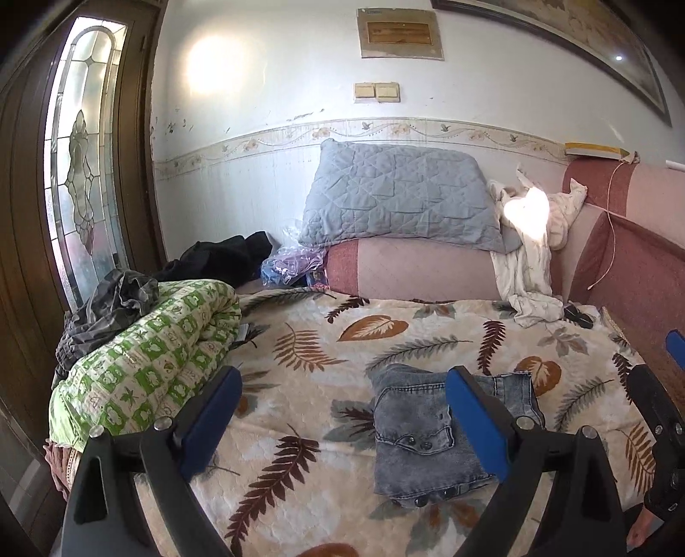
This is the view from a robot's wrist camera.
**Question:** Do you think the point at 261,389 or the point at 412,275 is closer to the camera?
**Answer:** point at 261,389

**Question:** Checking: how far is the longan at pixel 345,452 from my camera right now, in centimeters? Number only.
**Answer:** Longan not found

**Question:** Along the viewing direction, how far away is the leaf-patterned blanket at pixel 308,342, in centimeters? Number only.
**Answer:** 58.4

